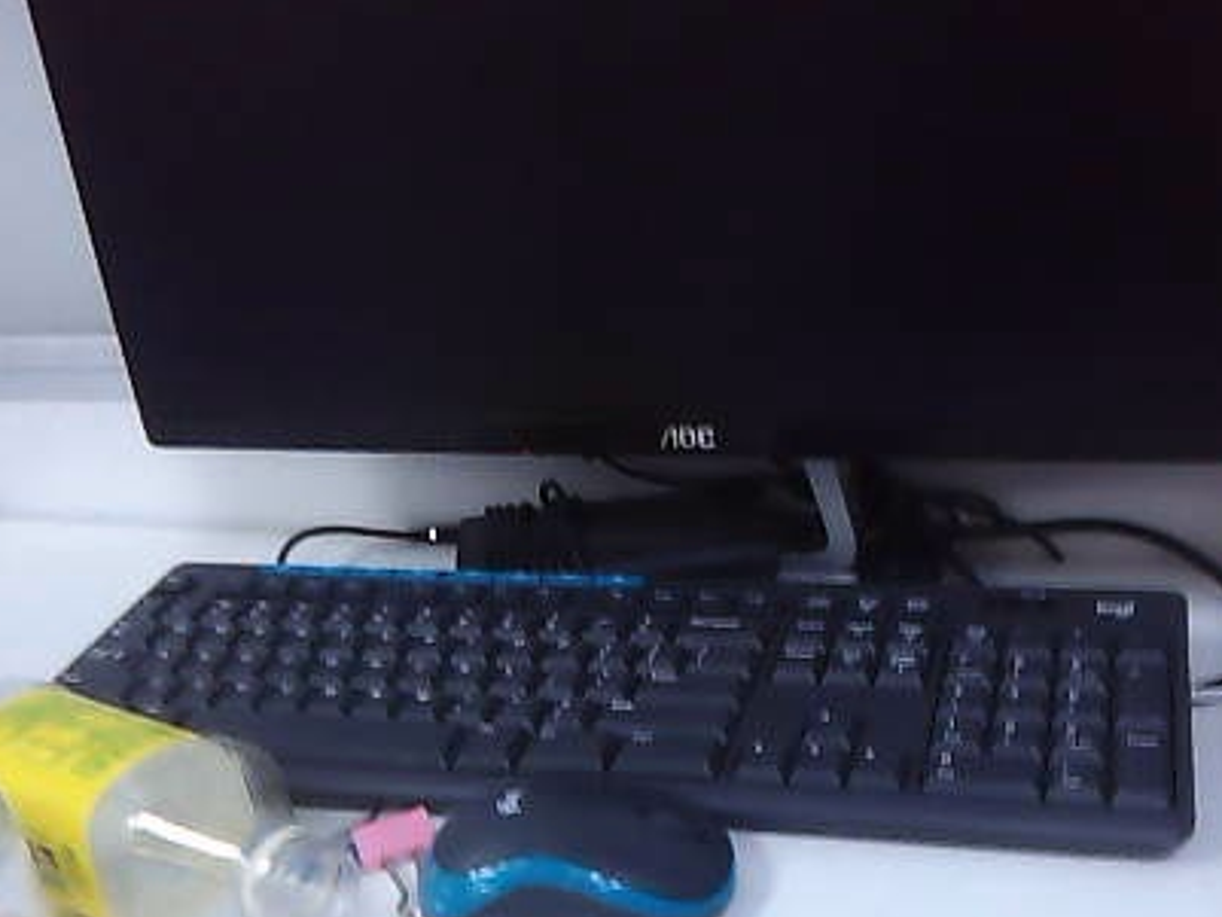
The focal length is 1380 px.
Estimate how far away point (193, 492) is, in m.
0.78
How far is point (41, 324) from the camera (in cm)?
77.3
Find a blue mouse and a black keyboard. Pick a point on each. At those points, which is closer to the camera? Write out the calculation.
Blue mouse: pixel (547, 863), depth ≈ 40.4 cm
Black keyboard: pixel (973, 717), depth ≈ 46.7 cm
Comparison: 40.4 < 46.7
Closer to the camera: blue mouse
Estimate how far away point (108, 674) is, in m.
0.56
